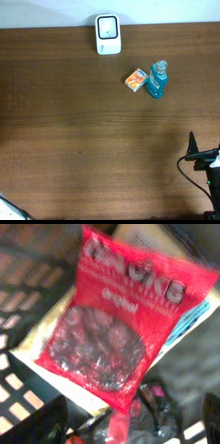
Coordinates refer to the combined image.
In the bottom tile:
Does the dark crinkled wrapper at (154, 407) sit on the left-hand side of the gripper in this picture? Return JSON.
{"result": false}
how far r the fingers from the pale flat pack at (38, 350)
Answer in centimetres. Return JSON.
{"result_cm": 16.9}
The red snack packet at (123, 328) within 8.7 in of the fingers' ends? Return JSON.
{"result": true}
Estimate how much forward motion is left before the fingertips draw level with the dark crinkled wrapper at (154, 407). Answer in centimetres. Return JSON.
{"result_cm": 11.4}
